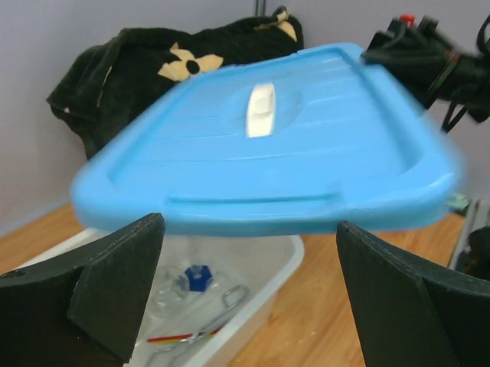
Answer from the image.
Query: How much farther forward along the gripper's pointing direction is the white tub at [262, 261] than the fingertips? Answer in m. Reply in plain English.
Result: Along the tool axis, the white tub at [262, 261] sits beyond the tool tip by 0.140 meters.
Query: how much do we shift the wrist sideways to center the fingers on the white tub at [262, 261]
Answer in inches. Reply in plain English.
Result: The left/right gap between the gripper fingers and the white tub at [262, 261] measures 0.8 inches right.
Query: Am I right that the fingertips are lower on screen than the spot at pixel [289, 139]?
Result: Yes.
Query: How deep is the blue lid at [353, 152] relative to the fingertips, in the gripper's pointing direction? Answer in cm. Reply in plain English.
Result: The fingertips would draw even with the blue lid at [353, 152] after a forward move of 5.9 centimeters.
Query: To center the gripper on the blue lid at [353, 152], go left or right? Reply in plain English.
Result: Horizontally, the blue lid at [353, 152] is offset from the gripper to the right.
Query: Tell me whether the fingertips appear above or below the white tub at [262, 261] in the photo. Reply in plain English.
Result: In the photo, the fingertips are above the white tub at [262, 261].
